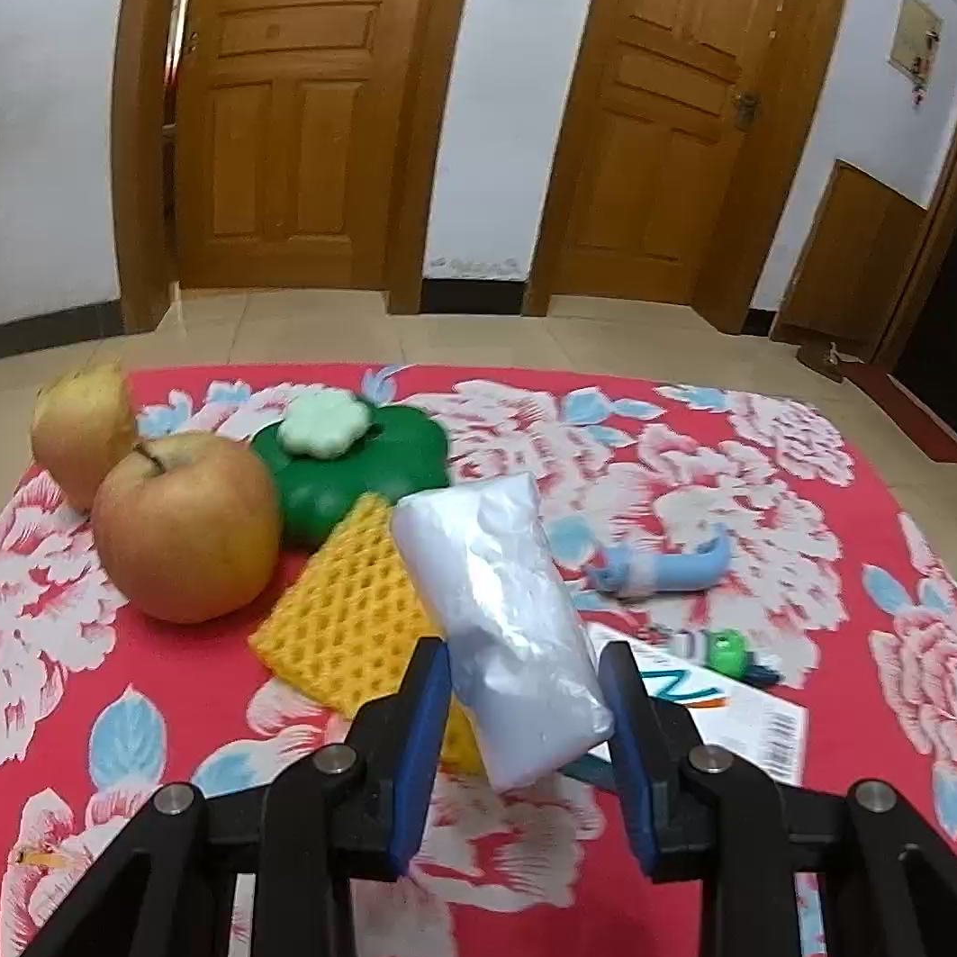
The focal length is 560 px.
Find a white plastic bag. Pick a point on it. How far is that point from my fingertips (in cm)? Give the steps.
Where the fingertips would meet: at (530, 657), depth: about 13.1 cm
White plastic bag: at (474, 545), depth: about 12.2 cm
Forward = object depth - fingertip depth = 12.2 - 13.1 = -0.9 cm
Right of the fingertips: about -1.2 cm
Down from the fingertips: about -2.8 cm
Straight-line distance = sqrt(forward^2 + right^2 + down^2) = sqrt((-0.9)^2 + (-1.2)^2 + (-2.8)^2) = 3.2 cm
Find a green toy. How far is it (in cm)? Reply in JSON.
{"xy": [400, 459], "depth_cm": 22.9}
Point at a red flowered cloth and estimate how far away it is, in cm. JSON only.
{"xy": [525, 955], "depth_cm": 11.9}
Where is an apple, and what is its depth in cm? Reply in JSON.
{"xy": [185, 516], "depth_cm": 14.7}
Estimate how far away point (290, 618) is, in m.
0.165
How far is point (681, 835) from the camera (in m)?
0.067
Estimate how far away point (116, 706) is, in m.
0.144
